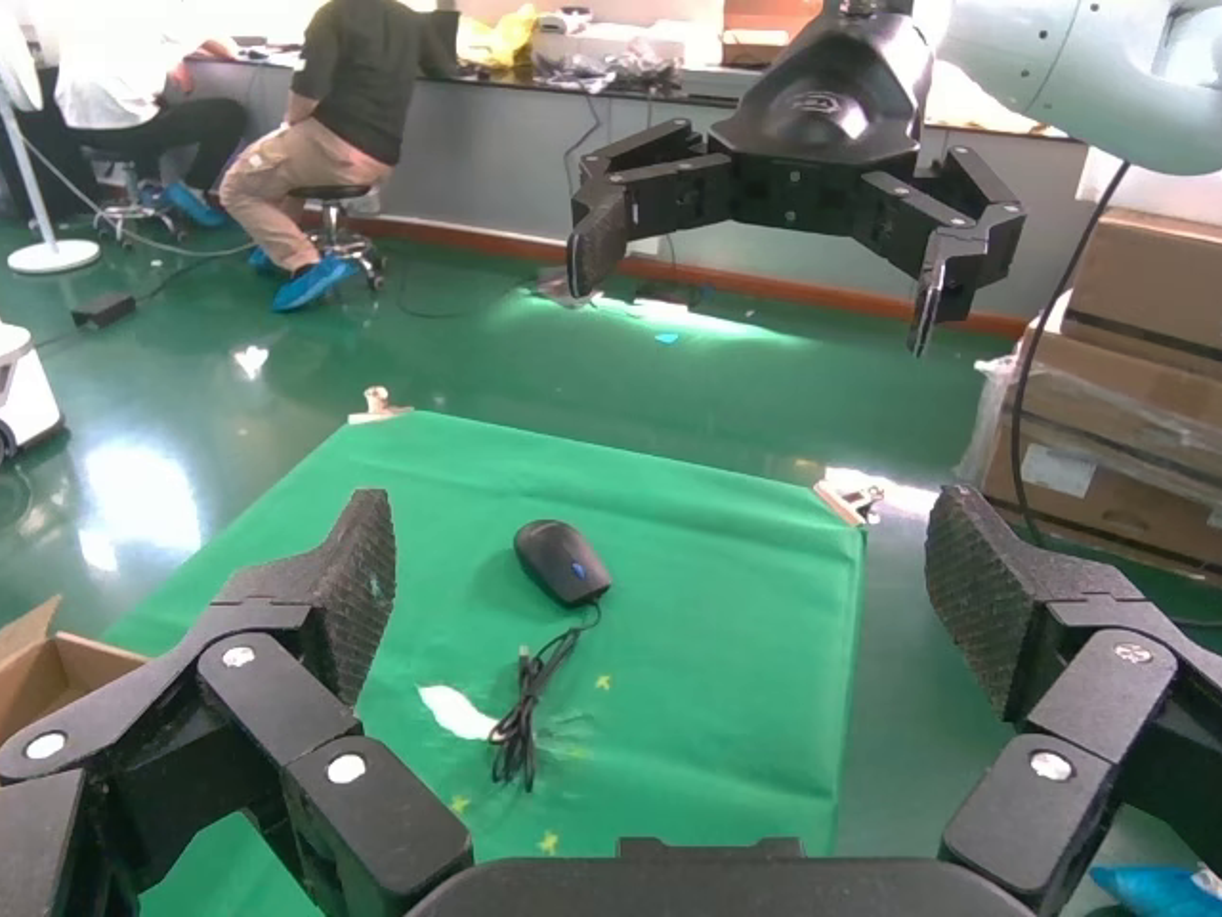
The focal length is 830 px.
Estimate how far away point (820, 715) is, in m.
0.653
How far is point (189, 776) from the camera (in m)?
0.098
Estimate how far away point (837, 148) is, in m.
0.308
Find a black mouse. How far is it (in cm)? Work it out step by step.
Pixel: (564, 558)
Edges: (537, 585), (586, 536)
Size in pixels = sqrt((586 - 537)^2 + (585 - 536)^2) = 69 px
Actual size ≈ 6.6 cm
Distance from the camera = focal length * actual size / size in pixels = 830 * 6.6 / 69 = 79.4 cm
